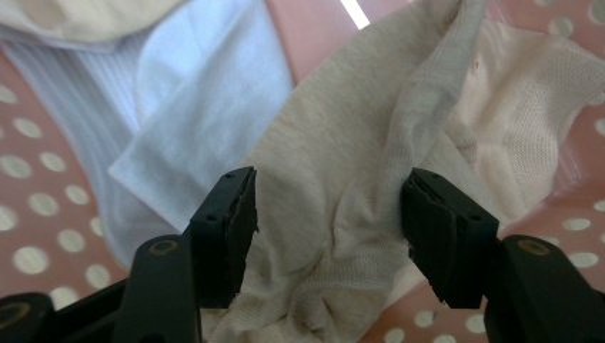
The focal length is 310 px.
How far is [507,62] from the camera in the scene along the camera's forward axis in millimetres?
133

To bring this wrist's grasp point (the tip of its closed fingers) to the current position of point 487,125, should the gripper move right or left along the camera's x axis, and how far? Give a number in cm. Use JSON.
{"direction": "right", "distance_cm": 7.2}

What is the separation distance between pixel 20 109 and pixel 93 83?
2.6 centimetres

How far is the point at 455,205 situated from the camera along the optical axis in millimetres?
73

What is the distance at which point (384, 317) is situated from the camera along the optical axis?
0.143 m

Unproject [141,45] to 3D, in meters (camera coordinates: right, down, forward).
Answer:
(-0.064, -0.050, 0.123)

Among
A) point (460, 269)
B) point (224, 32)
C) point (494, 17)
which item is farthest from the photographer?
point (494, 17)

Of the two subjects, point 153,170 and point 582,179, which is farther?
point 582,179

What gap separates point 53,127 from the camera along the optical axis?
0.126 m

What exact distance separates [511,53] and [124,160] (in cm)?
15.8

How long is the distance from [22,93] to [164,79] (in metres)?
0.060

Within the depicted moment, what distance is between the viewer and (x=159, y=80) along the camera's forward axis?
112mm

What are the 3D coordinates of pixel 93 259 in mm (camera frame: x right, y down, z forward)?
(-74, 31, 109)

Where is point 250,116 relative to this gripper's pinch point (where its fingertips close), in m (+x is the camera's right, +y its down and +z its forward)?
(-0.030, -0.029, 0.013)

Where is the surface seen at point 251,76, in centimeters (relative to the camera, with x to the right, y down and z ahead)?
(-2.0, -3.7, 12.3)

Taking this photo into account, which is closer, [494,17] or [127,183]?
[127,183]

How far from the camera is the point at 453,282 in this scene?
6.9 centimetres

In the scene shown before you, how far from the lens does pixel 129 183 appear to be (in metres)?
0.099

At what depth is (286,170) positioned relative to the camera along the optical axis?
0.100m

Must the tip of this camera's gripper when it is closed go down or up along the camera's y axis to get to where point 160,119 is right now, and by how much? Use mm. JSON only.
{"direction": "up", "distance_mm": 24}

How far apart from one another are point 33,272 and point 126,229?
0.111 ft

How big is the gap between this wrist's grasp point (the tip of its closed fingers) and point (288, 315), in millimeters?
45

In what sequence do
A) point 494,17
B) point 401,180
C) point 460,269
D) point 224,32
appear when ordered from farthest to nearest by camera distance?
1. point 494,17
2. point 224,32
3. point 401,180
4. point 460,269

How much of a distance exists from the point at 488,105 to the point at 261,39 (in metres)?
0.101

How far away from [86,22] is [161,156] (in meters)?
0.056

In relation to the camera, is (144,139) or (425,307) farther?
(425,307)

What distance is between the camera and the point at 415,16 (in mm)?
105
